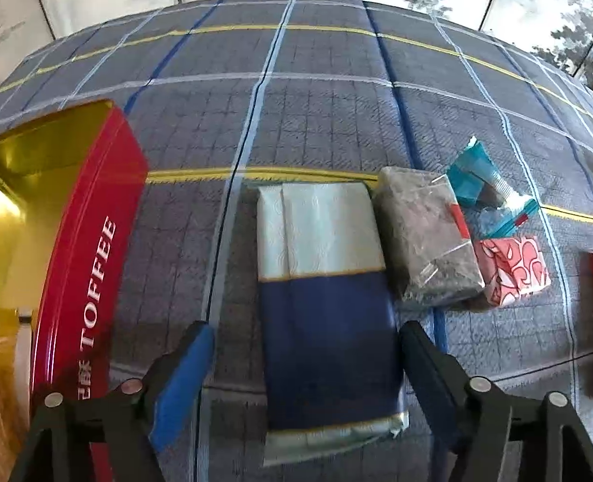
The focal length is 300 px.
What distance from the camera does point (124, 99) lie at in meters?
0.200

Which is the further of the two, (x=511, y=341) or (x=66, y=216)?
(x=511, y=341)

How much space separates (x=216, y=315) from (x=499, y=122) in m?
0.262

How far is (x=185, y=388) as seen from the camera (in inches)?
3.27

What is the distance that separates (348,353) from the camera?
0.103m

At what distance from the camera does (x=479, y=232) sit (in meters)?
0.148

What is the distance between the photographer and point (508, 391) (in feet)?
0.348

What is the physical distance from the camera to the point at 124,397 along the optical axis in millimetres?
65

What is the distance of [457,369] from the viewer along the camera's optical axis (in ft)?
0.250

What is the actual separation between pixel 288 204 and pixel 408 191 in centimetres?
5.4

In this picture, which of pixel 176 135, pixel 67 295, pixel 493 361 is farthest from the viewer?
pixel 176 135

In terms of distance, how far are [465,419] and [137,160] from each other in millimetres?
185

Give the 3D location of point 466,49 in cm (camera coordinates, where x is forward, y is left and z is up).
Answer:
(27.3, -21.2, 24.4)

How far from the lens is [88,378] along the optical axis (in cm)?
9.2

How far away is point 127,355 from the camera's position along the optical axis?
0.114 metres

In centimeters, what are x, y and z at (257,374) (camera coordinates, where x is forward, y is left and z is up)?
(11.4, 1.6, -5.5)

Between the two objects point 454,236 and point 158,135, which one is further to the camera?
point 158,135

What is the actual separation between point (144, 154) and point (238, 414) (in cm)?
16.1

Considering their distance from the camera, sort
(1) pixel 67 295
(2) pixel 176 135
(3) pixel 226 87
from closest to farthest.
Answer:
(1) pixel 67 295 → (2) pixel 176 135 → (3) pixel 226 87

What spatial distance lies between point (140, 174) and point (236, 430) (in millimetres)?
142

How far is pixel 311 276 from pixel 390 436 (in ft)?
0.254

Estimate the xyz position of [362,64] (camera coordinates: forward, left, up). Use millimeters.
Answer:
(223, -56, 155)
